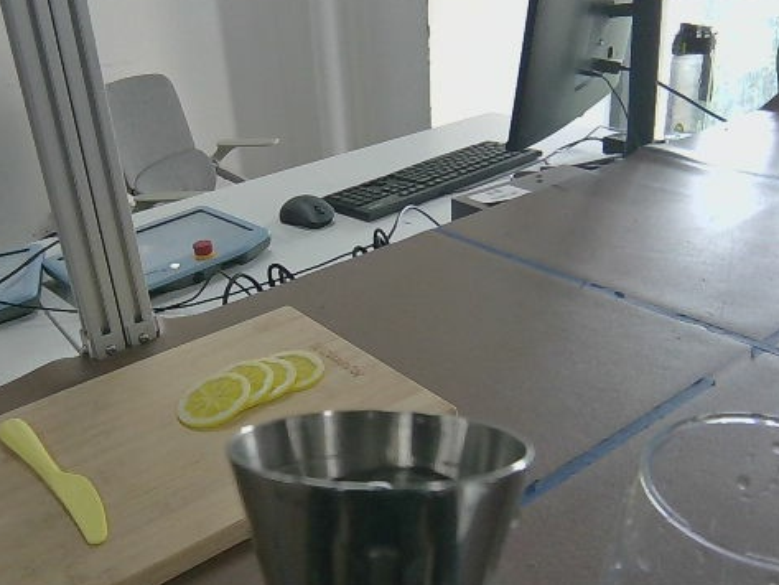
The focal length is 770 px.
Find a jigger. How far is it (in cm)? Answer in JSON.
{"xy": [379, 511], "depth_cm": 16.3}
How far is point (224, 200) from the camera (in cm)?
147.0
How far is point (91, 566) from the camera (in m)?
0.453
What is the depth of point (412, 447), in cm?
20.5
